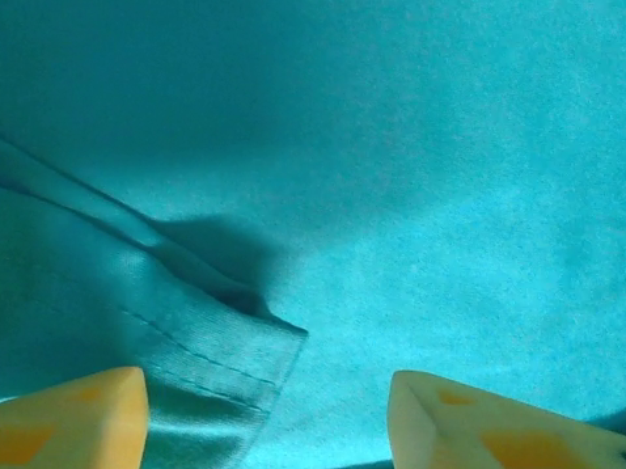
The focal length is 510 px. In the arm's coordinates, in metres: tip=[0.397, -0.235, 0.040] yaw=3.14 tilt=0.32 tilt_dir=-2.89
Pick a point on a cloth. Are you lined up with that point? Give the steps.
Cloth: pixel (379, 123)
Going straight down, the gripper lands at: (239, 331)
Gap right in the image ≈ 0.031 m
Gap up in the image ≈ 0.043 m
Image right, in the arm's axes = (cos(yaw), sin(yaw)) = (cos(3.14), sin(3.14)) = (-1.000, 0.002)
Image up, in the arm's axes = (-sin(yaw), cos(yaw)) = (-0.002, -1.000)
Move = gap right × image right + gap up × image up = 0.031 × (-1.000, 0.002) + 0.043 × (-0.002, -1.000) = (-0.031, -0.043) m
Target = tip + move = (0.397, -0.235) + (-0.031, -0.043) = (0.366, -0.278) m
Length of the move = √((-0.031)² + (-0.043)²) = 0.053 m
Lined up (within 0.02 m)? 0.053 ≥ 0.02, so no
